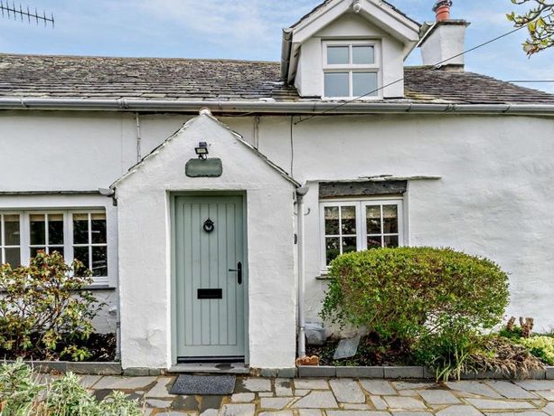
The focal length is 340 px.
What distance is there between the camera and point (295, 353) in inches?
210

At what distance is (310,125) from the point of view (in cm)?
660

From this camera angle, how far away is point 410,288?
16.7 feet

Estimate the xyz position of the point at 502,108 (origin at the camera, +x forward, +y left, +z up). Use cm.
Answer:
(678, -418, 187)

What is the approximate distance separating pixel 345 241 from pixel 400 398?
2.92 m

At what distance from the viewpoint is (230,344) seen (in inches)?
209

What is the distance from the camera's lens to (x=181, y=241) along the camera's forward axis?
5312 mm

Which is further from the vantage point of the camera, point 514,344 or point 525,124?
point 525,124

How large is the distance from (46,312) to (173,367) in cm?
225

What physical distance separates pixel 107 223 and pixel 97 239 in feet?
1.80

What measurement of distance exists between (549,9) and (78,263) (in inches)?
257

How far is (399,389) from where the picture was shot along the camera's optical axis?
483 cm

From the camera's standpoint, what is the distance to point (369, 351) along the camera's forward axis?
5.60 metres

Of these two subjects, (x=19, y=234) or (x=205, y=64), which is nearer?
(x=19, y=234)

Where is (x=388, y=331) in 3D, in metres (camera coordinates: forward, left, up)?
(5.25, -1.63, -1.83)

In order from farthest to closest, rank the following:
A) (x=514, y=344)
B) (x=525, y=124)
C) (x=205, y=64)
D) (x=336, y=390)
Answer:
(x=205, y=64) → (x=525, y=124) → (x=514, y=344) → (x=336, y=390)

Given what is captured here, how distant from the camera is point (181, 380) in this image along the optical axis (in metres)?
4.79

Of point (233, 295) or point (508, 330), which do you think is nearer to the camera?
point (233, 295)

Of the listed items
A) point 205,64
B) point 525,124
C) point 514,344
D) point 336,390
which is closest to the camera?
point 336,390

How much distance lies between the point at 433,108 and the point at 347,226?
267cm

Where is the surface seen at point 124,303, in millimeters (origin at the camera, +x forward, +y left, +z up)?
(4919, 2256, -1404)

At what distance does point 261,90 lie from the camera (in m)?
7.31

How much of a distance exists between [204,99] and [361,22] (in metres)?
3.52
